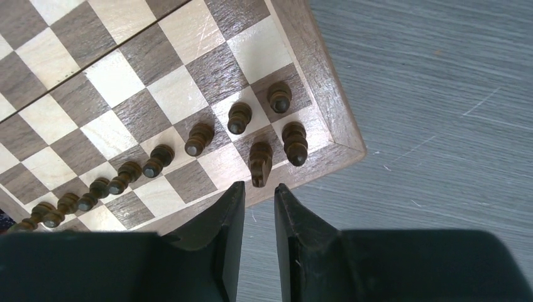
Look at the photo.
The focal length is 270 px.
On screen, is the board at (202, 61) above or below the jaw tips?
Above
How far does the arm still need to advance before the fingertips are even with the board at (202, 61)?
0.071 m
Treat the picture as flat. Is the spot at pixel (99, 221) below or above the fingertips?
Below
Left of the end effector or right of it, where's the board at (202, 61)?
Left
